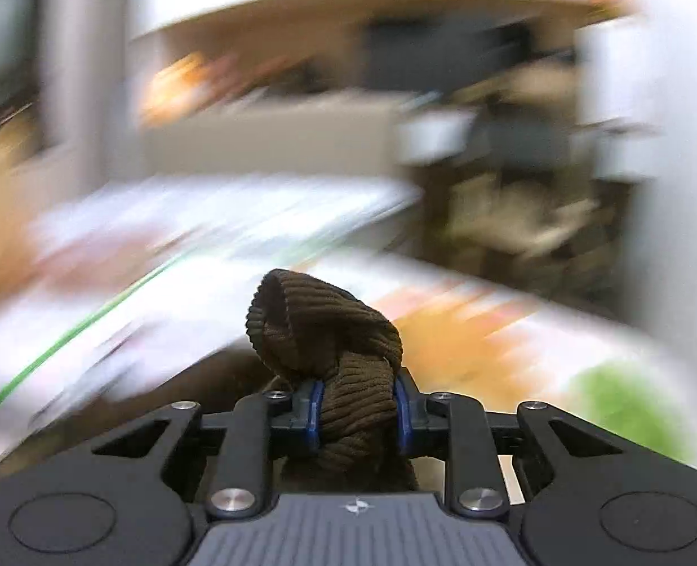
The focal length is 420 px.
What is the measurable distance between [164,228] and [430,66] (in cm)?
133.1

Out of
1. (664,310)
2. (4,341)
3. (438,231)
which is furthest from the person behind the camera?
(438,231)

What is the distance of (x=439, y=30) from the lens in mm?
1628

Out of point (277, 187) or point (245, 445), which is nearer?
point (245, 445)

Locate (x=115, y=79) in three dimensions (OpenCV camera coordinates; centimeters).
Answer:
(-161.1, -139.3, 234.1)

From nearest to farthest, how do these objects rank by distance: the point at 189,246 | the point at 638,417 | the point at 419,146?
the point at 638,417 < the point at 189,246 < the point at 419,146

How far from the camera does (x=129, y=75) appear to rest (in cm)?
240.5

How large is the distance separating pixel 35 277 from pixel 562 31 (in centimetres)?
215.4

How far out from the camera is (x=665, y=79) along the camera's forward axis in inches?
37.44

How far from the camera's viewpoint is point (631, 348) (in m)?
0.43

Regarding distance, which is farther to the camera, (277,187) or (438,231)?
(438,231)

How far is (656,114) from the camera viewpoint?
42.31 inches

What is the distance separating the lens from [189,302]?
57.2 centimetres

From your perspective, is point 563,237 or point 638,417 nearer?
point 638,417

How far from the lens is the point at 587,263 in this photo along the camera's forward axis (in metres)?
1.13

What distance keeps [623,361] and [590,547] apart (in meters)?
0.46

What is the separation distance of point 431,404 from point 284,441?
36 mm

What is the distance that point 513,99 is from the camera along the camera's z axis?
3.497 feet

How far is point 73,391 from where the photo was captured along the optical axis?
14.38 inches

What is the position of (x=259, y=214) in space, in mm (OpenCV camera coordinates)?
(-243, -185, 1125)

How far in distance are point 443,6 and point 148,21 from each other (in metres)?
1.55

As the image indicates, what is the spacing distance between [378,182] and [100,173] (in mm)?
2058

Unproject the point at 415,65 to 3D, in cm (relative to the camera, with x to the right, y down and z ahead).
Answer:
(29.5, -97.2, 169.4)
